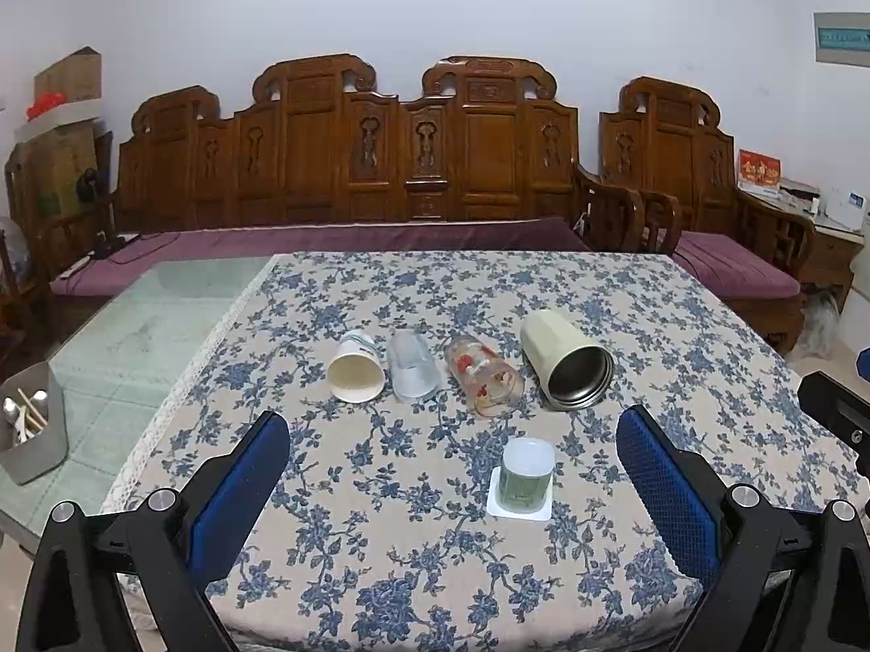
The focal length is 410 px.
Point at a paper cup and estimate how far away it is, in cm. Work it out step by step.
Location: (353, 372)
Edges: (326, 373), (381, 361)
Span in pixels = sqrt((381 - 326)**2 + (373 - 361)**2) = 56 px
Real span ~ 6.7 cm
Distance = focal length * real span / span in pixels = 410 * 6.7 / 56 = 49.1 cm
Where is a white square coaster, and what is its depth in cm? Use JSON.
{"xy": [493, 509], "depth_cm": 34.7}
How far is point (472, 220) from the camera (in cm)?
153.8
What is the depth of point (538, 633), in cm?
23.2
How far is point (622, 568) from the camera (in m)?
0.278
